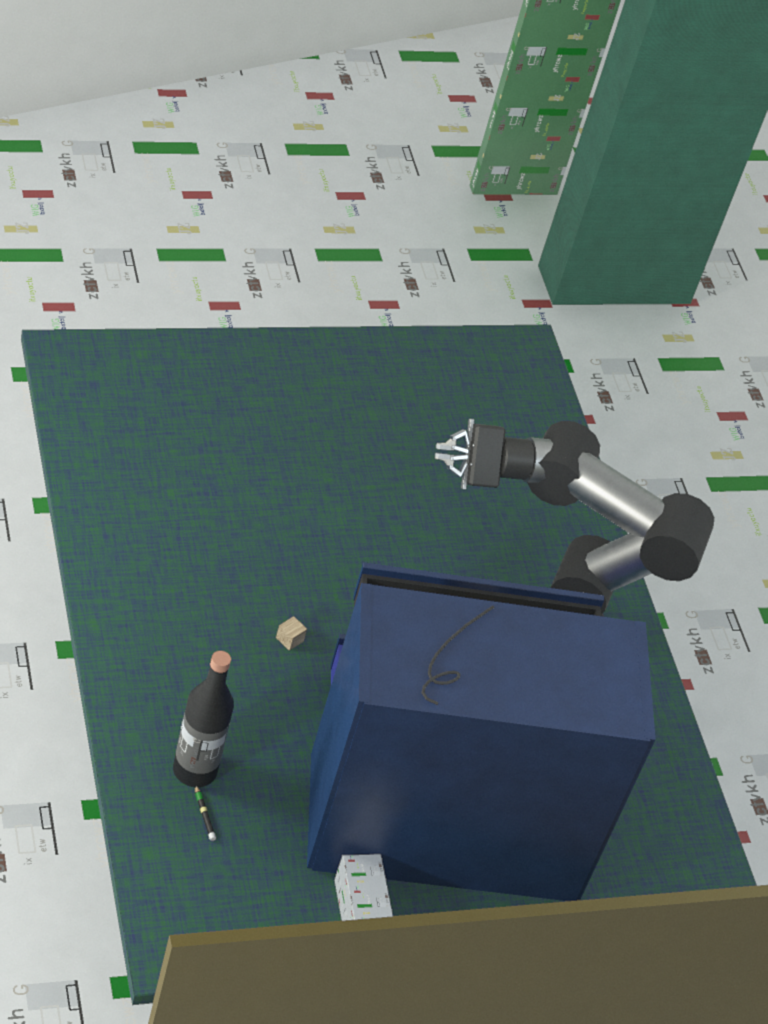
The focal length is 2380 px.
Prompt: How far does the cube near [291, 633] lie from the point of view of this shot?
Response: 420 centimetres.

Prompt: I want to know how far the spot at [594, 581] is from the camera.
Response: 419 centimetres.

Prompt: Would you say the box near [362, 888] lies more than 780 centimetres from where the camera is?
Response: Nope.

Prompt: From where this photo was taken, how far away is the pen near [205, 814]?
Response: 393 centimetres.

